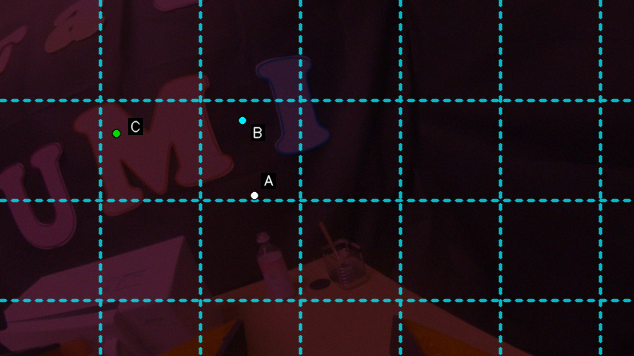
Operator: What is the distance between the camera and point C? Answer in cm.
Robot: Approx. 57.1 cm.
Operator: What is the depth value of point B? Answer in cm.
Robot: Approx. 70.1 cm.
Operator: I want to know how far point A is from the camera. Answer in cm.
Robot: Approx. 73.5 cm.
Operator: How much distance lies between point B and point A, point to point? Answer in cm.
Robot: Approx. 22.2 cm.
